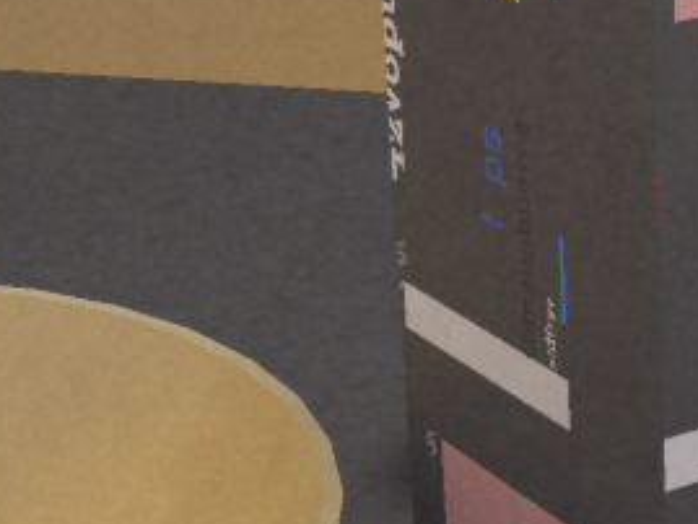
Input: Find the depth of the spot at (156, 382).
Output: I'd say 0.502 m.
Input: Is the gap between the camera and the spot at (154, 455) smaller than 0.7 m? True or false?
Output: true
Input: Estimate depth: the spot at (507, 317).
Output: The camera is 0.413 m from the spot at (507, 317).
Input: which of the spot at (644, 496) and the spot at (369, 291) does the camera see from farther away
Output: The spot at (369, 291) lies farther out.
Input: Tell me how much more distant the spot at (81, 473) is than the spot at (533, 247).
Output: 0.109 m farther.
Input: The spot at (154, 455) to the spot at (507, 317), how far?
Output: I'd say 0.108 m.
